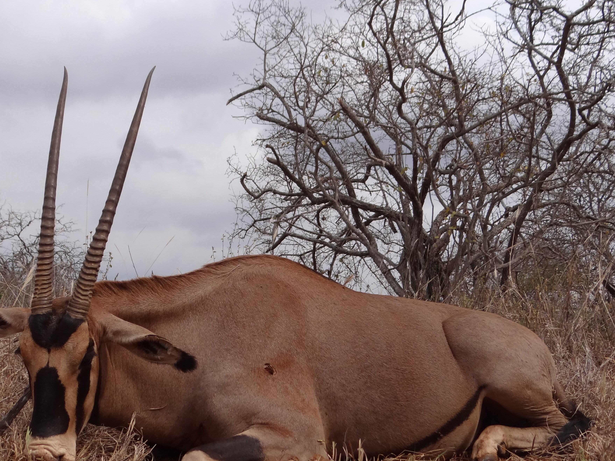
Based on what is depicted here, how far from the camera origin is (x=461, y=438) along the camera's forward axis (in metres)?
5.14

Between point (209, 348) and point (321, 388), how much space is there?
0.86 metres

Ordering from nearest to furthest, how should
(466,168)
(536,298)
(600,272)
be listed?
(600,272)
(536,298)
(466,168)

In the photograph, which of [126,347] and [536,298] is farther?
[536,298]

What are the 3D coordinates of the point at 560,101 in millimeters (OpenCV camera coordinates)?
(4231, -2155, 11431)

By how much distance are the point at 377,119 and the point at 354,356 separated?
7584mm

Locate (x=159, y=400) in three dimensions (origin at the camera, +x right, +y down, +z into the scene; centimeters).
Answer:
(-105, 121, 470)

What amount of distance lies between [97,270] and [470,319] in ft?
9.77

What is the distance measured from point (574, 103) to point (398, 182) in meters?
3.05

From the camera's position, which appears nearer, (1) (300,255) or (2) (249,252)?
(2) (249,252)

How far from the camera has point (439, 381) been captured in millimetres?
5114

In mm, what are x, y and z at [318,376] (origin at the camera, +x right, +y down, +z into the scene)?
(77, 1058, 4842)

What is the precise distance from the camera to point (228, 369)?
460 centimetres

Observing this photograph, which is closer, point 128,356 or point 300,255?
point 128,356

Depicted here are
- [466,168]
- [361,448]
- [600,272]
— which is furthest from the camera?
[466,168]

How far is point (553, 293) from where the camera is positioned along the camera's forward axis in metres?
9.22

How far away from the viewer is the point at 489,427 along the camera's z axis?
5.22 m

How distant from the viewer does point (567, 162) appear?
12.0 meters

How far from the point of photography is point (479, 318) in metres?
5.55

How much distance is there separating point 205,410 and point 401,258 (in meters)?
8.03

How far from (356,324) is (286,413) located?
1018mm

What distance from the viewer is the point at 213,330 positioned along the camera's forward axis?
191 inches

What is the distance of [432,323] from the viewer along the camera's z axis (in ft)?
17.9
